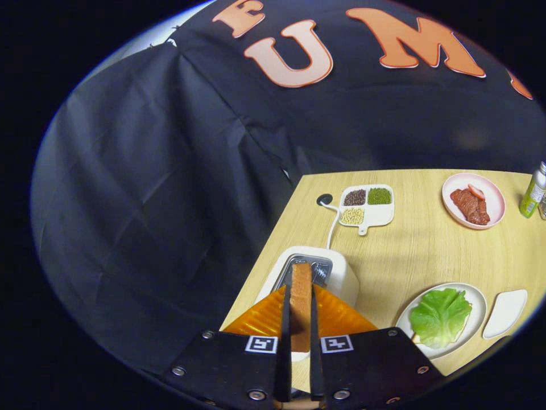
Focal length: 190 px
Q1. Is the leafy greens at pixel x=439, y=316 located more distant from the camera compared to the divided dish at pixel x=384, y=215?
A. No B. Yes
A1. A. No

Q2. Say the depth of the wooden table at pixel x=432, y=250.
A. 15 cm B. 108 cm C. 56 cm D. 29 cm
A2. D. 29 cm

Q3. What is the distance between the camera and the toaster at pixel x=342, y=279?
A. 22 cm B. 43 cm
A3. A. 22 cm

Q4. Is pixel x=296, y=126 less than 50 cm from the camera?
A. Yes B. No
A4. B. No

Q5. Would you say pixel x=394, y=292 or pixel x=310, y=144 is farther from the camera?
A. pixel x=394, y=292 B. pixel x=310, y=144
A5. B. pixel x=310, y=144

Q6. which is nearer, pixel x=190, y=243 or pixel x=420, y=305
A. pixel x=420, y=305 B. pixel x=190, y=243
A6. A. pixel x=420, y=305

